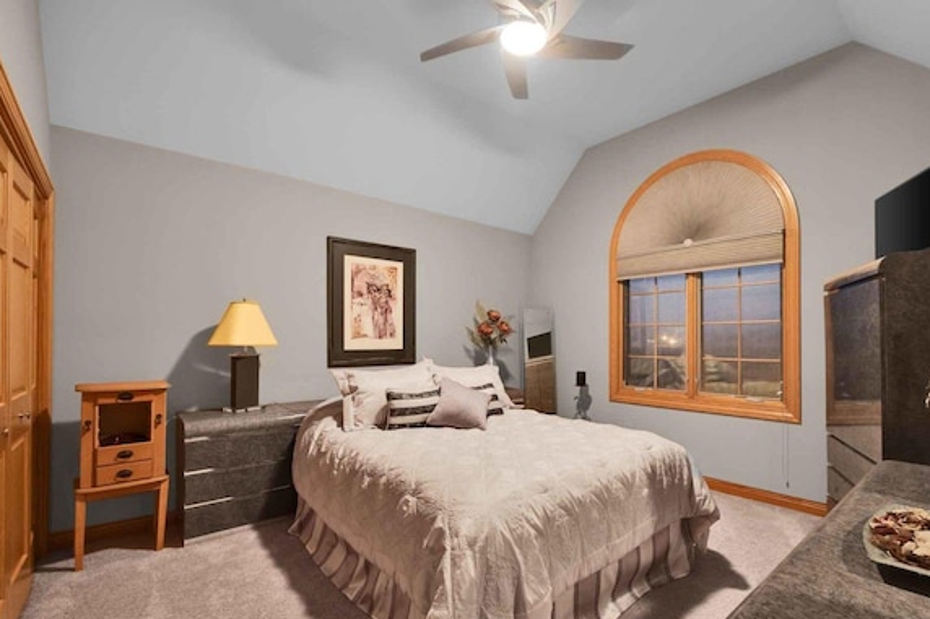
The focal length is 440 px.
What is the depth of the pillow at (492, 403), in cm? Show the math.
Edges: (482, 384), (496, 415)
Real size ≈ 24.5 cm
Apparent size = √((496 − 482)² + (415 − 384)²) = 34 px
Distance = focal length × real size / apparent size = 440 × 24.5 / 34 = 317.1 cm
